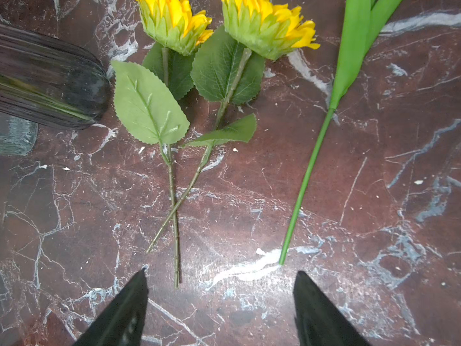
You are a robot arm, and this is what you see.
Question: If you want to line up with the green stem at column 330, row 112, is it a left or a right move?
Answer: right

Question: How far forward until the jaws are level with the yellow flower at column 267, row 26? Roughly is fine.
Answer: 13 cm

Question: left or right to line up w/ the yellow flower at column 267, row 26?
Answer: right

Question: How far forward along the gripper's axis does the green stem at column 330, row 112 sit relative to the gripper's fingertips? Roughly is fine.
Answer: 13 cm

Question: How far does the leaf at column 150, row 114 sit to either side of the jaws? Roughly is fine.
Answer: 7 cm to the left

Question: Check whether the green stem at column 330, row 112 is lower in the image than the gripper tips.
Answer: no

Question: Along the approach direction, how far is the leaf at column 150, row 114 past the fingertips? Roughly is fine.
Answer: 16 cm

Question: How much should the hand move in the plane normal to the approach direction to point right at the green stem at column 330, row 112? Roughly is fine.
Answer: 10 cm to the right, then 4 cm up

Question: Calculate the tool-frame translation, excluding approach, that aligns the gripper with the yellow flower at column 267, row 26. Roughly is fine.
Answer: 4 cm to the right, then 10 cm up

